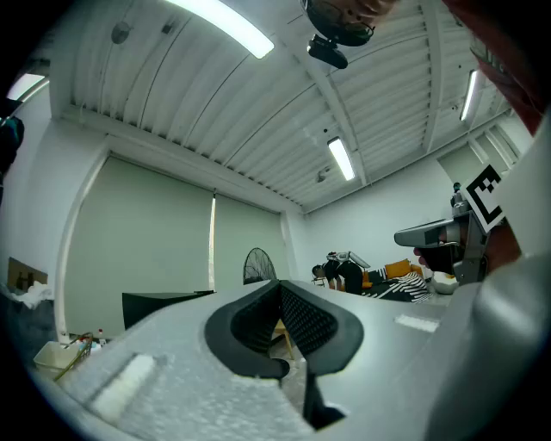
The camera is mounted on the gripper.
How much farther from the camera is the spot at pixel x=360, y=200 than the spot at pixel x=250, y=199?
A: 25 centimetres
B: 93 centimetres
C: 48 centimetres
C
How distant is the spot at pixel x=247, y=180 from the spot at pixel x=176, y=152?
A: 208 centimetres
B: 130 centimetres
B
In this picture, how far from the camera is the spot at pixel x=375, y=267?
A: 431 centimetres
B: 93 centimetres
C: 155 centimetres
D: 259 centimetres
D
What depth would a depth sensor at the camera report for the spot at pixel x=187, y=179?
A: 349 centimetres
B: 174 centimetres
B
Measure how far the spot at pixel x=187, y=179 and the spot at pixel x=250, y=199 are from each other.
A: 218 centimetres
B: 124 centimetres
B
